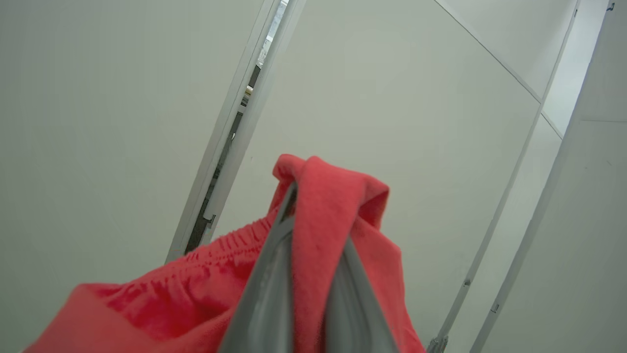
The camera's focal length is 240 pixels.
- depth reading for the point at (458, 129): 30in
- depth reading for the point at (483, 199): 36in
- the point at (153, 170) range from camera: 18in
